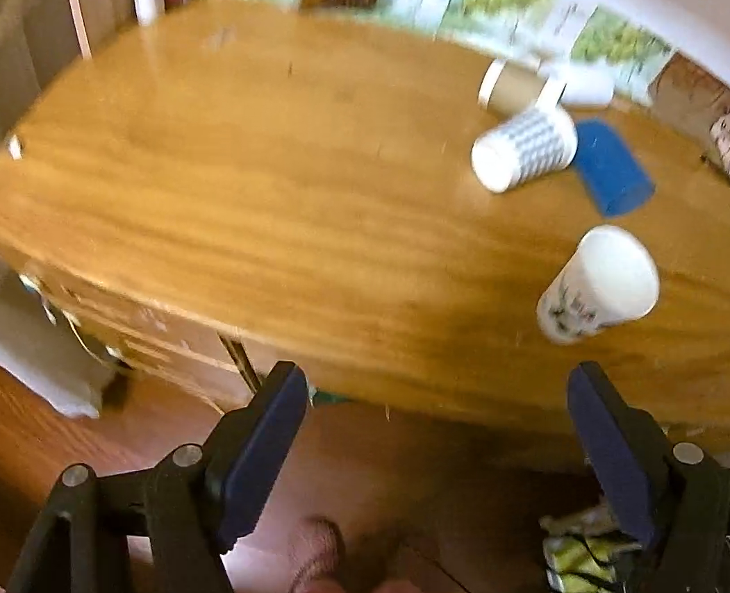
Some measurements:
Q: Please report the distance between the lens and the surface at [459, 155]. Use mm.
A: 400
Q: How far are the surface at [662, 14] and the surface at [580, 490] from each other? Use mm.
A: 1138
Q: What is the depth value of the surface at [580, 490]? Use mm.
A: 984
